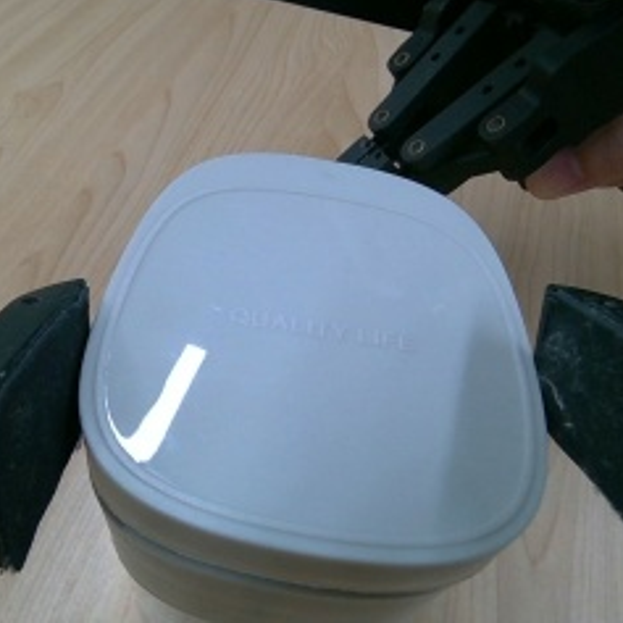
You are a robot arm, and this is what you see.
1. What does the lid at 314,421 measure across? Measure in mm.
69
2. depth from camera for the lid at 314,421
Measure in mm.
81
